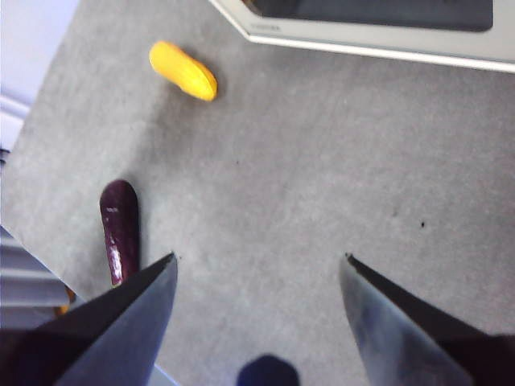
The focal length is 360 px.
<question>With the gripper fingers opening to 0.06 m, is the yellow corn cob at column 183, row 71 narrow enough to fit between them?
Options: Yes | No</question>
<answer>Yes</answer>
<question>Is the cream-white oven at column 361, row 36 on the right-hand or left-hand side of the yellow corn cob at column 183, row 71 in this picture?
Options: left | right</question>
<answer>right</answer>
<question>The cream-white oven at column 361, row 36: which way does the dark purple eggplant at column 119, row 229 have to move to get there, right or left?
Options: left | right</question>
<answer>right</answer>
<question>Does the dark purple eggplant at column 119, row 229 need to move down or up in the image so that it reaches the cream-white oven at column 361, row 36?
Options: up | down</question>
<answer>up</answer>
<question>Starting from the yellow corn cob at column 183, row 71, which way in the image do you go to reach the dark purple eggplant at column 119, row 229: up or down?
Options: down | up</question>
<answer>down</answer>
